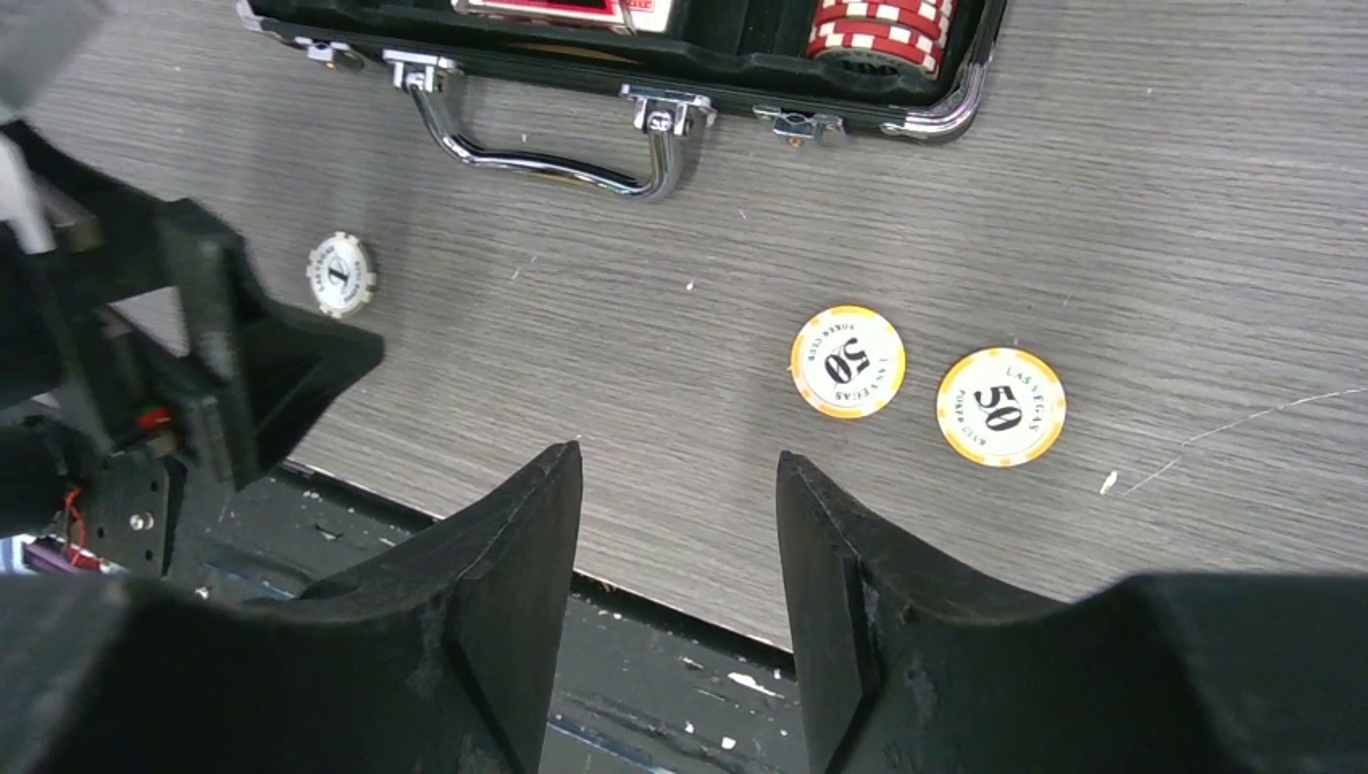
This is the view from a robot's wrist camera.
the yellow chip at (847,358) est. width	39 mm
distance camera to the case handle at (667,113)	231 mm
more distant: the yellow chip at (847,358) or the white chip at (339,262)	the white chip
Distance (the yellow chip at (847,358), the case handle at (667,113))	104 mm
